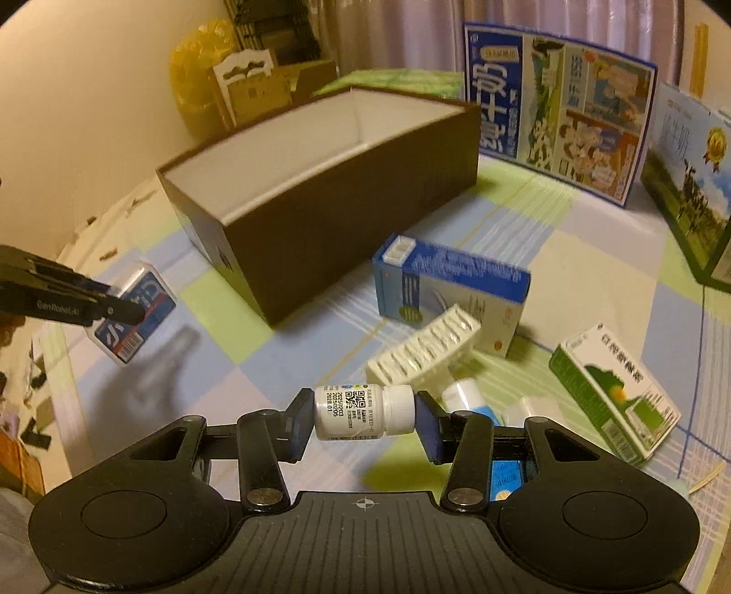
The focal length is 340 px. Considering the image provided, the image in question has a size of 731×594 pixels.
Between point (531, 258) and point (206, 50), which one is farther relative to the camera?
point (206, 50)

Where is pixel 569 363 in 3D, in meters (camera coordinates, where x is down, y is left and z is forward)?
(0.036, -0.155, 0.226)

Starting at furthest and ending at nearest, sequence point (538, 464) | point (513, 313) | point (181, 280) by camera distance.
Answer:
point (181, 280) → point (513, 313) → point (538, 464)

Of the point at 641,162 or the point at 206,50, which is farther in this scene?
the point at 206,50

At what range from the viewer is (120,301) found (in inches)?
8.71

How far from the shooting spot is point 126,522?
0.133 feet

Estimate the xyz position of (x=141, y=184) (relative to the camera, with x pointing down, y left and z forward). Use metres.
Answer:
(-0.666, 1.142, 1.381)

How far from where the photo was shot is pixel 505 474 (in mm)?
180

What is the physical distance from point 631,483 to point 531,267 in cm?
31.3

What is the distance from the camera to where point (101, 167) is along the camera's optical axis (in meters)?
1.150

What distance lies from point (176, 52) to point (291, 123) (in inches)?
52.41

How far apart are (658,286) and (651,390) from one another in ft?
0.589

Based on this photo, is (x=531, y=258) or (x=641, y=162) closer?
(x=531, y=258)

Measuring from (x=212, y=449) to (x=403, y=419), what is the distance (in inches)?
2.95

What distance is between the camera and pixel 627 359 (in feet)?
0.692

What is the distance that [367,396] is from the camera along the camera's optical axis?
13.5 centimetres

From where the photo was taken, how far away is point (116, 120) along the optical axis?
1.084m

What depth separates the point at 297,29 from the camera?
56.71 inches

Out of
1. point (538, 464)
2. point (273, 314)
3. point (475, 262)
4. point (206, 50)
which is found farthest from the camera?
point (206, 50)

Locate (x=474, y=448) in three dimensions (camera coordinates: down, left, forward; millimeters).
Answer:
(32, -26, 75)

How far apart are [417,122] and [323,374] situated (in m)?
0.387

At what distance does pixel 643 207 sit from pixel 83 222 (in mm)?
2010

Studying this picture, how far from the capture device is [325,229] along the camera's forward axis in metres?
0.299
